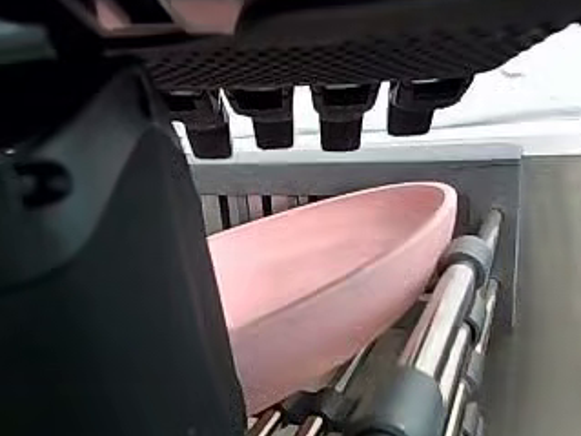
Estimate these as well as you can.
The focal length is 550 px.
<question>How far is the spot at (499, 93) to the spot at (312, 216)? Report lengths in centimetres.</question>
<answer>18.7 cm</answer>
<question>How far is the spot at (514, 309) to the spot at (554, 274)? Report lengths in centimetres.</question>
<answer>2.3 cm</answer>
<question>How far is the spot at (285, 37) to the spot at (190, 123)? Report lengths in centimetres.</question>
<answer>7.1 cm</answer>
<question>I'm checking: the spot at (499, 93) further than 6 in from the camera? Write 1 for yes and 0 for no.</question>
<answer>1</answer>
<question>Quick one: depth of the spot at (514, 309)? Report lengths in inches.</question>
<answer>9.5 in</answer>
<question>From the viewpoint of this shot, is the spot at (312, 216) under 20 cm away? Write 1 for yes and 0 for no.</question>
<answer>0</answer>
